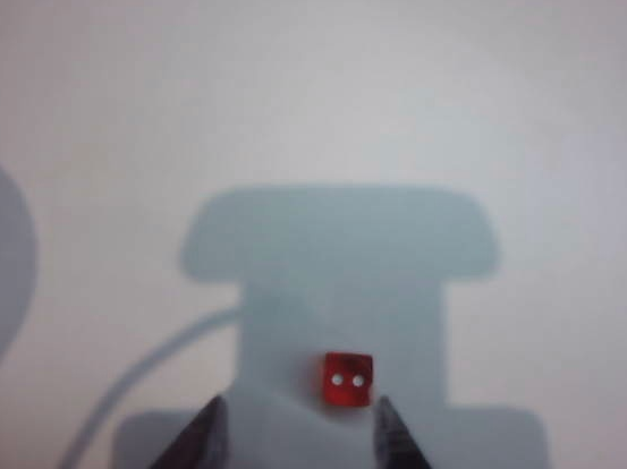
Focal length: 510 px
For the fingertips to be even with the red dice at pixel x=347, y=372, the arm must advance 24 mm.
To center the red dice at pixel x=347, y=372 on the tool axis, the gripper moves 8 mm to the right and 22 mm down.
